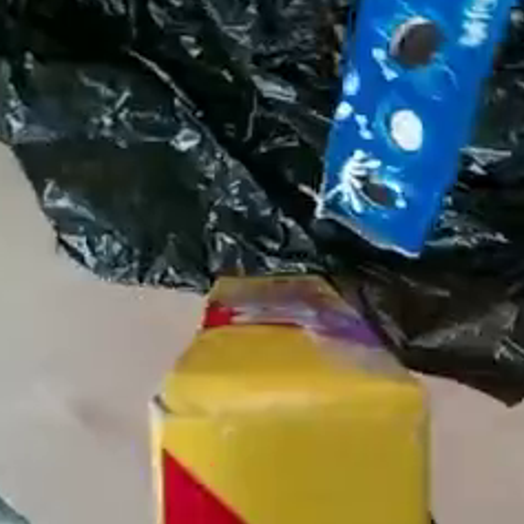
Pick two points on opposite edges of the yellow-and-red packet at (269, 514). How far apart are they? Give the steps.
Real size ≈ 3.1 cm
Edges: (161, 518), (428, 509)
Apparent size = √((428 − 161)² + (518 − 509)²) = 267 px
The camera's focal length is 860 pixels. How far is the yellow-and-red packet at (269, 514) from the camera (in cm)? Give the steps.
Distance from the camera = focal length × real size / apparent size = 860 × 3.1 / 267 = 10.0 cm
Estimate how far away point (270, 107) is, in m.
0.43
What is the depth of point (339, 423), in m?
0.10
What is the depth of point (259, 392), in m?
0.10
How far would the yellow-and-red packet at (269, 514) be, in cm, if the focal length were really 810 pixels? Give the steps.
Distance from the camera = focal length × real size / apparent size = 810 × 3.1 / 267 = 9.4 cm
